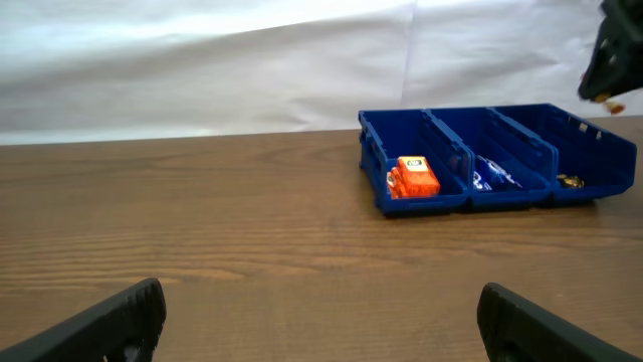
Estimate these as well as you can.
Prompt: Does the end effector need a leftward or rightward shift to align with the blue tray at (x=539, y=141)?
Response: right

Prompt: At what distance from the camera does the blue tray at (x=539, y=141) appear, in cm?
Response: 37.8

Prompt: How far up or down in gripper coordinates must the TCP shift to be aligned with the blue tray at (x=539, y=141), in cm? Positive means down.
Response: 5.2

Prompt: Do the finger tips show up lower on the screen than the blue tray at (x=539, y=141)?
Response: yes

